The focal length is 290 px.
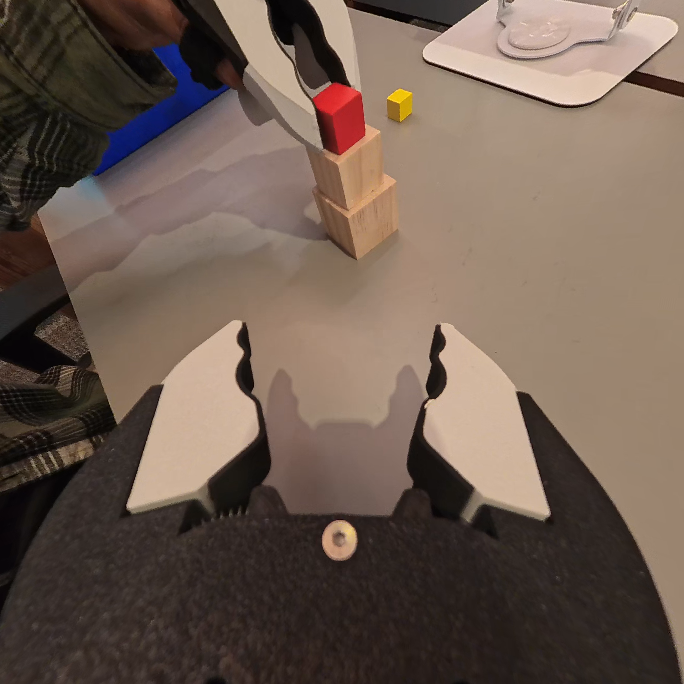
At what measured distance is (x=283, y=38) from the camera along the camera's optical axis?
7.73 inches

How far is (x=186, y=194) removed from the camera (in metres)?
0.358

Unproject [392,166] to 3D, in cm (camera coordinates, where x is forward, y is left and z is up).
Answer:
(30.6, -5.4, 18.7)

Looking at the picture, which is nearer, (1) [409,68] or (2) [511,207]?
(2) [511,207]

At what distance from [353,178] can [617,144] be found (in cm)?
25.6

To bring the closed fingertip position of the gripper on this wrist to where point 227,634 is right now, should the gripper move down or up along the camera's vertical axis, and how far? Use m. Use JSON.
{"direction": "down", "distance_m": 0.049}

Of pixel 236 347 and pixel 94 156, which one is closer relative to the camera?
pixel 236 347

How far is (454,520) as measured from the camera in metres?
0.067

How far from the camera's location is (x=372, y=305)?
9.64 inches

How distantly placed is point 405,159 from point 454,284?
0.541ft

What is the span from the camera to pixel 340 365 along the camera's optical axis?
0.752 ft

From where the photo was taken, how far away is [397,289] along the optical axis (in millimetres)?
247

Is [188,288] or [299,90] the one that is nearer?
[299,90]

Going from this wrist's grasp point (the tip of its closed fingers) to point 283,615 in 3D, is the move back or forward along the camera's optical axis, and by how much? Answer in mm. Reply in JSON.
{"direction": "back", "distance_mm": 103}

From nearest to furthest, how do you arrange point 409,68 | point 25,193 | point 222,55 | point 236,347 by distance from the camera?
point 236,347 < point 222,55 < point 25,193 < point 409,68

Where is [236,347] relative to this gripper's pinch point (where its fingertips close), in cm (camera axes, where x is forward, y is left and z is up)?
(-4.0, 3.8, -1.1)

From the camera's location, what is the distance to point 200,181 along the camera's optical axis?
0.364 metres

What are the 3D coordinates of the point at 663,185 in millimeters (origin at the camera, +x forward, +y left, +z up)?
(235, -263, 128)

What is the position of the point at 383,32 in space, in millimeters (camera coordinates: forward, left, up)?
(419, -61, 452)

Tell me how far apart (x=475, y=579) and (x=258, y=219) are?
0.339 meters

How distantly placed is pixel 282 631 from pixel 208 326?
0.265 meters

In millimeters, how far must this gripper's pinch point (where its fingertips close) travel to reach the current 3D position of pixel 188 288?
223

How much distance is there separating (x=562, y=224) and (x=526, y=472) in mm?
258

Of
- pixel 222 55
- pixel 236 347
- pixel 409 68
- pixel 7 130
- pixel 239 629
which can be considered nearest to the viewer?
pixel 239 629

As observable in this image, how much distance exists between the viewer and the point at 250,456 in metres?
0.068

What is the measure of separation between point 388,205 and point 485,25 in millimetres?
348

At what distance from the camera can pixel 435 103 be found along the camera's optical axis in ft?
1.094
